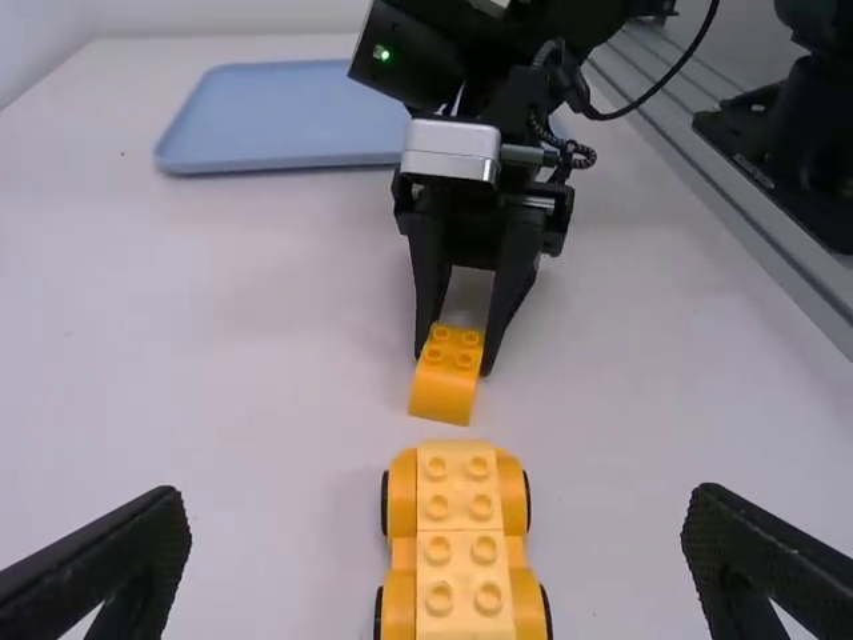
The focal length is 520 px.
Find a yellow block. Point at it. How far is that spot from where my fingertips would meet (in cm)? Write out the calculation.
Where the fingertips would meet: at (440, 513), depth ≈ 9.5 cm
Yellow block: at (457, 470), depth ≈ 20.5 cm
Ahead = object depth − fingertip depth = 20.5 − 9.5 = 11.0 cm
Right of the fingertips ≈ 0.7 cm
Down from the fingertips ≈ 2.3 cm
Straight-line distance = √(ahead² + right² + down²) = √(11.0² + 0.7² + 2.3²) = 11.3 cm
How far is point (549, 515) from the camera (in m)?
0.234
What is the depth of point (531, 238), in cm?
27.2
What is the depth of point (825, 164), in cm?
34.9
